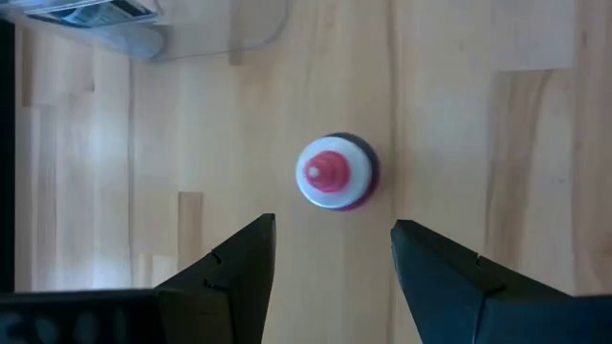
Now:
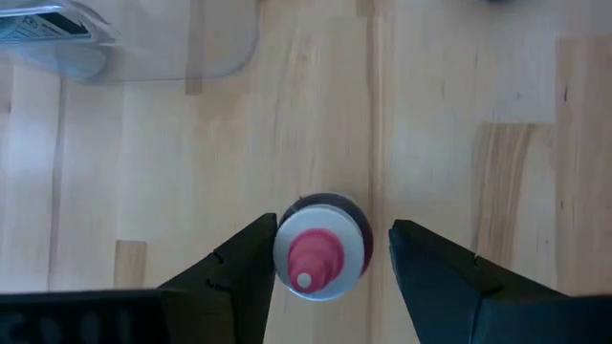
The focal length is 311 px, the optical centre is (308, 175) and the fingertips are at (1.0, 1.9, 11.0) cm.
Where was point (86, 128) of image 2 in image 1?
[151, 102]
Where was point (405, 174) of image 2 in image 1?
[425, 129]
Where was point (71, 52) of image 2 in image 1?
[135, 34]
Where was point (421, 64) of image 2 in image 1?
[438, 22]
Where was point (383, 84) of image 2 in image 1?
[403, 44]
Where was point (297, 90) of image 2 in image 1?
[325, 55]
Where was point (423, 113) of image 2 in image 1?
[440, 68]
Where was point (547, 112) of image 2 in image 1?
[564, 56]
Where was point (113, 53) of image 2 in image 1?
[167, 32]
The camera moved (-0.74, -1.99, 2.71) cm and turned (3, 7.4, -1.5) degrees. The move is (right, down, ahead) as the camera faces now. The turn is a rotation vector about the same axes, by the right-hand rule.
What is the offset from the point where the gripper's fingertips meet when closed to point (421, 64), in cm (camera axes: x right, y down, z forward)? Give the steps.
Match in image 1: (438, 22)
Lens distortion: small
With the camera's turn undone = (438, 22) rotated by (-3, -7.4, 1.5) degrees = (394, 51)
Parallax in x = 394 - 421 = -27 px
Pixels from centre = 394 - 308 = 86 px
Depth = (focal length × move right - pixels from centre × move ahead) / parallax = (311 × (-0.74) - 86 × 2.71) / (-27) = (-230.14 - 233.06) / (-27) = -463.2 / (-27) = 17.2 cm
Right of the camera = (x - centre x) × depth / focal length = (421 - 308) × 17.2 / 311 = 6.2 cm
Down from the camera = (y - centre y) × depth / focal length = (64 - 175) × 17.2 / 311 = -6.1 cm
Offset = (right, down, depth) - fingertips = (6.2, -6.1, 17.2) - (1.0, 1.9, 11.0) = (5.2, -8.0, 6.2) cm
Would closing now pinch that exact spot? no
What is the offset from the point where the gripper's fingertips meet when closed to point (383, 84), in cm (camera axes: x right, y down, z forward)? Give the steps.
Match in image 1: (403, 44)
Lens distortion: small
With the camera's turn undone = (403, 44) rotated by (-3, -7.4, 1.5) degrees = (362, 68)
Parallax in x = 362 - 383 = -21 px
Pixels from centre = 362 - 308 = 54 px
Depth = (focal length × move right - pixels from centre × move ahead) / parallax = (311 × (-0.74) - 54 × 2.71) / (-21) = (-230.14 - 146.34) / (-21) = -376.48 / (-21) = 17.9 cm
Right of the camera = (x - centre x) × depth / focal length = (383 - 308) × 17.9 / 311 = 4.3 cm
Down from the camera = (y - centre y) × depth / focal length = (84 - 175) × 17.9 / 311 = -5.2 cm
Offset = (right, down, depth) - fingertips = (4.3, -5.2, 17.9) - (1.0, 1.9, 11.0) = (3.3, -7.1, 6.9) cm
Would closing now pinch that exact spot? no
